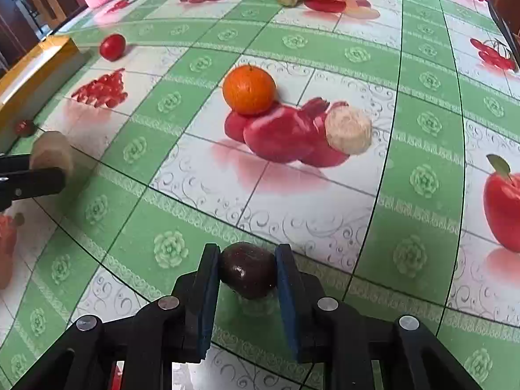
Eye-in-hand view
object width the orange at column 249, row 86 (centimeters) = 3
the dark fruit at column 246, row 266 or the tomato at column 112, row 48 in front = dark fruit
